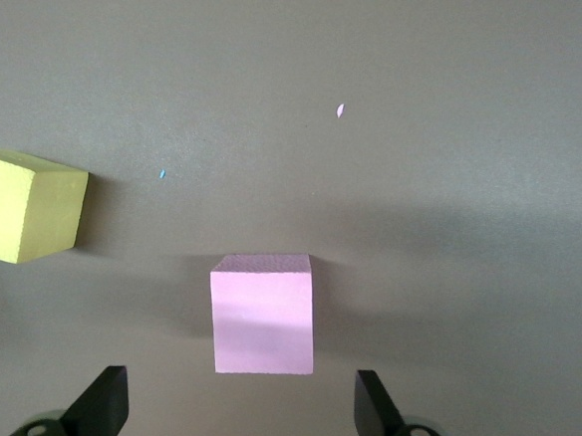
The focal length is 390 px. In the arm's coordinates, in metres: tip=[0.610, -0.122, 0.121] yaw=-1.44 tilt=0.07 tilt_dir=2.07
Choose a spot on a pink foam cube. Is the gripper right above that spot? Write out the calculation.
Pink foam cube: at (263, 314)
Going straight down, the gripper lands at: (256, 334)
Offset right in the image: about 0.005 m
Offset up in the image: about 0.012 m
Image right, in the arm's axes = (cos(yaw), sin(yaw)) = (cos(-1.44), sin(-1.44)) = (0.130, -0.991)
Image up, in the arm's axes = (-sin(yaw), cos(yaw)) = (0.991, 0.130)
Move = offset right * image right + offset up * image up = 0.005 * (0.130, -0.991) + 0.012 * (0.991, 0.130) = (0.013, -0.003) m
Goal = tip + move = (0.610, -0.122) + (0.013, -0.003) = (0.623, -0.125) m
Distance to move = sqrt(0.013^2 + (-0.003)^2) = 0.013 m
Lined up (within 0.02 m)? 0.013 < 0.02, so yes
